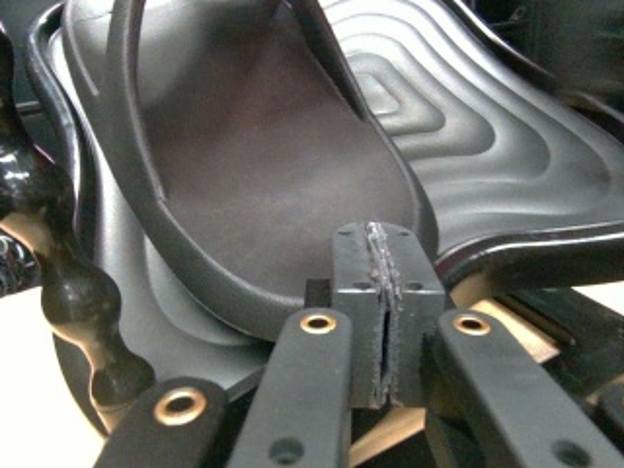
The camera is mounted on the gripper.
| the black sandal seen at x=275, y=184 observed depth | 0.16 m |
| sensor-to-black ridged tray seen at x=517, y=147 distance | 0.22 m |
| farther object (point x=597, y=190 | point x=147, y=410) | point x=597, y=190 |
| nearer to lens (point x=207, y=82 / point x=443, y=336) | point x=443, y=336 |
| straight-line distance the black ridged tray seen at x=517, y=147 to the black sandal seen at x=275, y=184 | 0.14 m |
